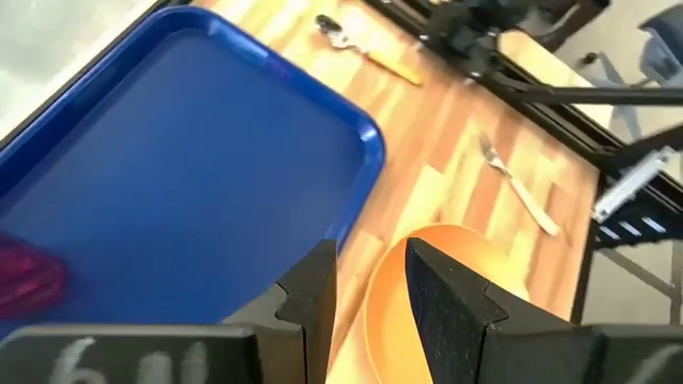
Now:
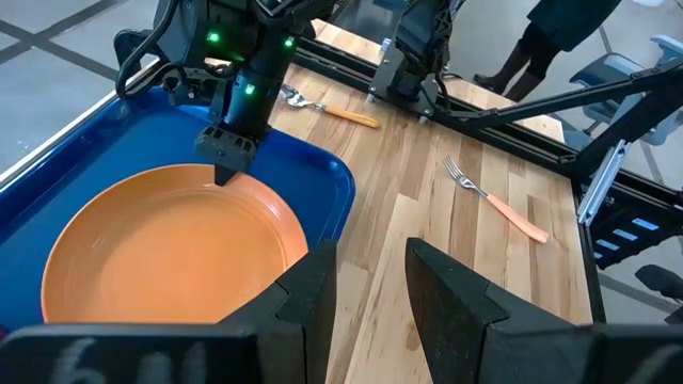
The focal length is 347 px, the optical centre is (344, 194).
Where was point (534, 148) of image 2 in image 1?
[575, 132]
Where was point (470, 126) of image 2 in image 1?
[517, 98]
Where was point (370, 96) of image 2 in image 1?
[420, 44]
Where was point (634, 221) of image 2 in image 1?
[643, 218]
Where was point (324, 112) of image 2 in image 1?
[367, 59]
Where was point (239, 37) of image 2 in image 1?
moved
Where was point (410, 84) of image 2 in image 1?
[465, 39]
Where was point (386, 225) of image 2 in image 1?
[408, 197]
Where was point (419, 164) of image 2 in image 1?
[454, 134]
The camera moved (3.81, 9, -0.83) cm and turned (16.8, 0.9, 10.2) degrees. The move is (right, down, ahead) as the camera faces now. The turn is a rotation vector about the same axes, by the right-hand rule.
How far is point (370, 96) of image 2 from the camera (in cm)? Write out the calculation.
Same point in image 1: (420, 44)
Lens distortion: small
Without the rotation = (420, 44) rotated by (-16.8, -0.9, -10.2) degrees = (392, 144)
Shift in y = 144 − 96 = 48 px
Pixels from centre = 144 − 194 = -50 px
Depth = (focal length × move down − pixels from centre × move ahead) / shift = (347 × 9 − (-50) × (-0.83)) / 48 = (3123 − 41.5) / 48 = 3081.5 / 48 = 64.2 cm
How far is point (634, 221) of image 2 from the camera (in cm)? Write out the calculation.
Same point in image 1: (643, 218)
Lens distortion: small
Without the rotation = (643, 218) rotated by (-16.8, -0.9, -10.2) degrees = (655, 267)
Shift in y = 267 − 221 = 46 px
Pixels from centre = 267 − 194 = 73 px
Depth = (focal length × move down − pixels from centre × move ahead) / shift = (347 × 9 − 73 × (-0.83)) / 46 = (3123 − (-60.59)) / 46 = 3183.59 / 46 = 69.2 cm
